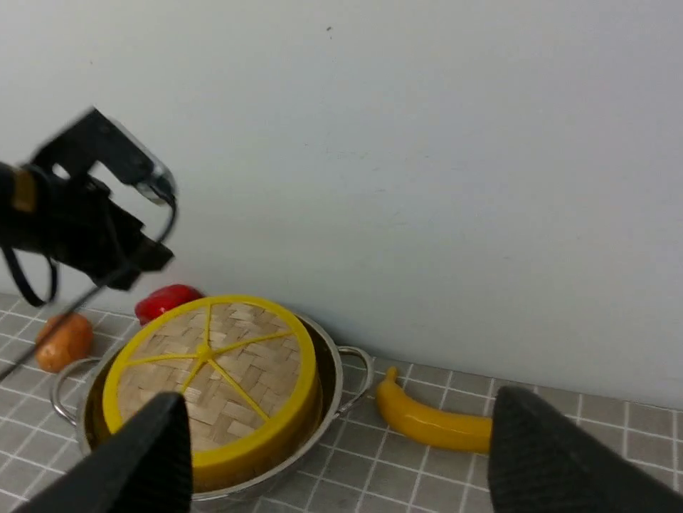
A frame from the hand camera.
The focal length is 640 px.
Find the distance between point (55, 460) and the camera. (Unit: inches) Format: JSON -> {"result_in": 27.6}
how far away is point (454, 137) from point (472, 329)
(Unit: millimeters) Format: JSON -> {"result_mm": 246}
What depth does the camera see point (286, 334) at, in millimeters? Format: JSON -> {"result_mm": 698}
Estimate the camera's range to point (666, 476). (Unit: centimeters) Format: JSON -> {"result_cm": 65.2}
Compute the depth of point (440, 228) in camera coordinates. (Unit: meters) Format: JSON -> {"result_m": 0.670}
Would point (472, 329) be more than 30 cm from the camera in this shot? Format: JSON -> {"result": true}
